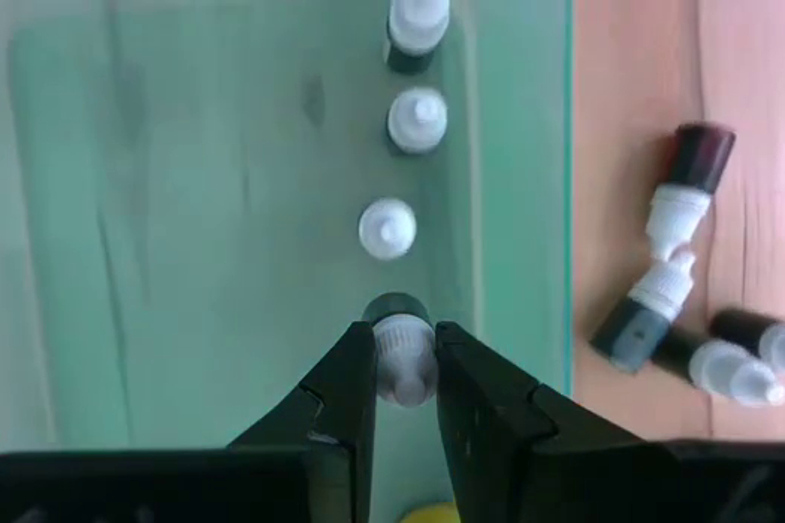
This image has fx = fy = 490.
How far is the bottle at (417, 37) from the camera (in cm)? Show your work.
Real size ≈ 1.7 cm
Edges: (388, 37), (443, 37)
Size in the image = 443 - 388 = 55 px
Depth = focal length × real size / size in the image = 490 × 1.7 / 55 = 15.1 cm
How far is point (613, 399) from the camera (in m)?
0.19
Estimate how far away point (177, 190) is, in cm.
18.0
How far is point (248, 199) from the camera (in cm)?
18.1
